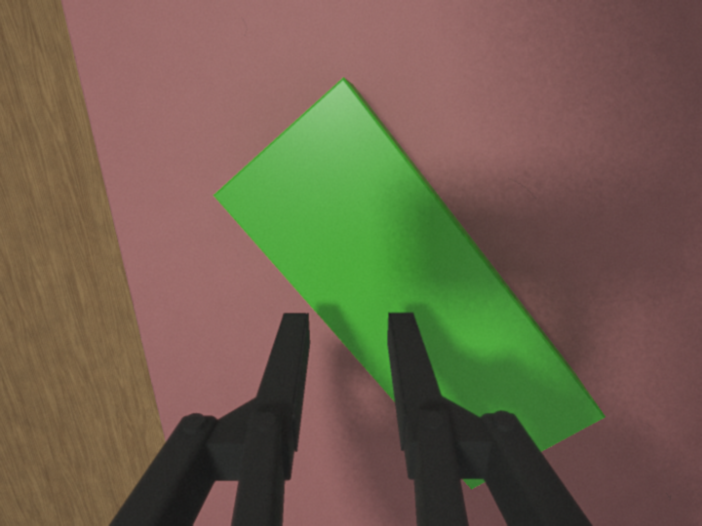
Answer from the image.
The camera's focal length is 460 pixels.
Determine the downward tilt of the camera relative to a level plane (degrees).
About 72°

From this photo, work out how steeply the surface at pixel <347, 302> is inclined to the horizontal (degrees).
About 0°

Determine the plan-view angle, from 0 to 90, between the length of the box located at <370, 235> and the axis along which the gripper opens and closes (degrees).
About 51°

